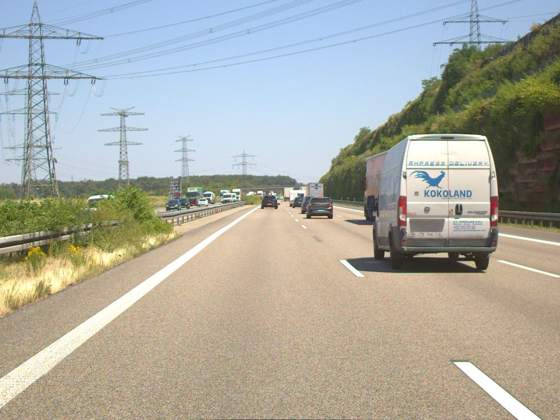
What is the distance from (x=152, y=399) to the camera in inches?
351

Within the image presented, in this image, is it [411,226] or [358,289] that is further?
[411,226]

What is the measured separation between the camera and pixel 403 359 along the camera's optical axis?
11.1 metres

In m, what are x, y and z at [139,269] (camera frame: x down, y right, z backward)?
(1.18, -2.81, -23.96)

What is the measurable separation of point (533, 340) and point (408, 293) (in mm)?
6216

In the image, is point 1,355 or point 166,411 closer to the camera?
point 166,411

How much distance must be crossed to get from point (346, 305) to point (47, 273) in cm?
612

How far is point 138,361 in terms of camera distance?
10.7m

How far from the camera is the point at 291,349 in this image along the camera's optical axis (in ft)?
38.6

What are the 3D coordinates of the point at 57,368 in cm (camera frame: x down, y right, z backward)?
(135, -191, -1029)

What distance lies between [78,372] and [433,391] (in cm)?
303

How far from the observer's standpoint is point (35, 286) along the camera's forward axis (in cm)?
1697

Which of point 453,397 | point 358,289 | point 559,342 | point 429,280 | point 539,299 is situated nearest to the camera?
point 453,397

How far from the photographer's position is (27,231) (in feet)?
75.4

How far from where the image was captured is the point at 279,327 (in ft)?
44.8

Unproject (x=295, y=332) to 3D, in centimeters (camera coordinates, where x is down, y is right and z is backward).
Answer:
(133, 17, -1304)

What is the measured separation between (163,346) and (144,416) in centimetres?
378

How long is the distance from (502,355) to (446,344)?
0.84 meters

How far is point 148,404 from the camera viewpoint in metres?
8.63

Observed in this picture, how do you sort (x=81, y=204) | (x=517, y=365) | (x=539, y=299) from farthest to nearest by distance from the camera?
(x=81, y=204) → (x=539, y=299) → (x=517, y=365)

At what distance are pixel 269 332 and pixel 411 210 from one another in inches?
412

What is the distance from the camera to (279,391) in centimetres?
918

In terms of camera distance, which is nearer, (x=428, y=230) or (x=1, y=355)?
(x=1, y=355)
